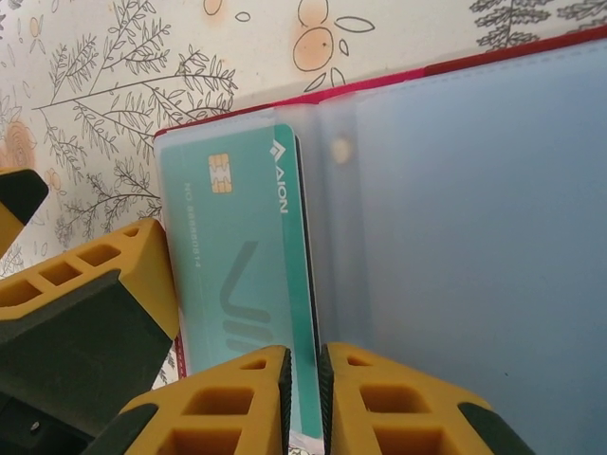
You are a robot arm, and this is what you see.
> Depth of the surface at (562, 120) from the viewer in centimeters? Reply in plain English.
From the lens, the surface at (562, 120) is about 7.0 centimeters away.
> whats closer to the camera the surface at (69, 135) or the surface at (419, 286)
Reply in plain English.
Of the two, the surface at (69, 135) and the surface at (419, 286), the one nearest the camera is the surface at (419, 286).
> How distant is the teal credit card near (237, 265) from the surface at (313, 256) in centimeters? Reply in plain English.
The segment joining the surface at (313, 256) and the teal credit card near (237, 265) has a length of 2.4 centimeters.
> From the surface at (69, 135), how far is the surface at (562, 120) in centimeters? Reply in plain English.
The segment joining the surface at (69, 135) and the surface at (562, 120) has a length of 20.3 centimeters.
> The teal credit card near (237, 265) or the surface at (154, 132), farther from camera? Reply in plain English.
Of the teal credit card near (237, 265) and the surface at (154, 132), the one sitting further away is the surface at (154, 132).
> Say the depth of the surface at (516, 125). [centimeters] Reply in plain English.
Along the camera's viewing axis, the surface at (516, 125) is 7.4 centimeters out.
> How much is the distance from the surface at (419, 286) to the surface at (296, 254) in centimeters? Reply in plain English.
The Euclidean distance from the surface at (419, 286) to the surface at (296, 254) measures 3.3 centimeters.
